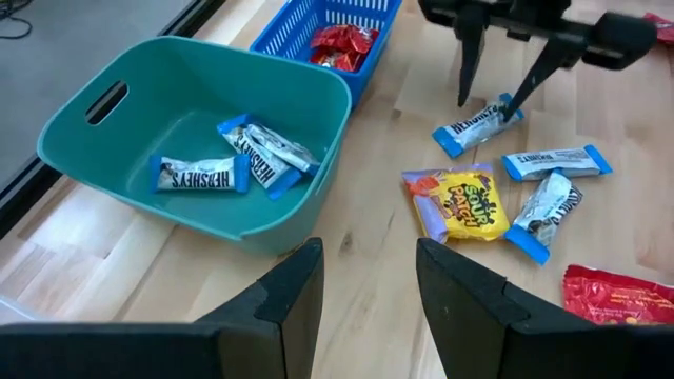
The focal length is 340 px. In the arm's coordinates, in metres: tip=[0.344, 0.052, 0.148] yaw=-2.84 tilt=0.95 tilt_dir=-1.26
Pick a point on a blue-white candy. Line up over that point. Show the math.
Blue-white candy: at (479, 124)
Where the gripper would land: (359, 344)
Gap right in the picture ≈ 0.117 m
Gap up in the picture ≈ 0.185 m
Picture right, in the arm's axes = (cos(yaw), sin(yaw)) = (cos(-2.84), sin(-2.84)) = (-0.955, -0.297)
Picture up, in the arm's axes = (-sin(yaw), cos(yaw)) = (0.297, -0.955)
Move = gap right · picture right + gap up · picture up = 0.117 · (-0.955, -0.297) + 0.185 · (0.297, -0.955) = (-0.057, -0.211) m
Target = tip + move = (0.344, 0.052) + (-0.057, -0.211) = (0.287, -0.159) m
Distance to move = √((-0.057)² + (-0.211)²) = 0.219 m
Lined up to begin with (within 0.02 m)? 0.219 ≥ 0.02, so no
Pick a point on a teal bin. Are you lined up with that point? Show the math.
Teal bin: at (211, 137)
Where the gripper would land: (359, 344)
Gap right in the picture ≈ -0.138 m
Gap up in the picture ≈ 0.184 m
Picture right, in the arm's axes = (cos(yaw), sin(yaw)) = (cos(-2.84), sin(-2.84)) = (-0.955, -0.297)
Picture up, in the arm's axes = (-sin(yaw), cos(yaw)) = (0.297, -0.955)
Move = gap right · picture right + gap up · picture up = -0.138 · (-0.955, -0.297) + 0.184 · (0.297, -0.955) = (0.186, -0.135) m
Target = tip + move = (0.344, 0.052) + (0.186, -0.135) = (0.530, -0.083) m
Distance to move = √(0.186² + (-0.135)²) = 0.230 m
Lined up (within 0.02 m)? 0.230 ≥ 0.02, so no
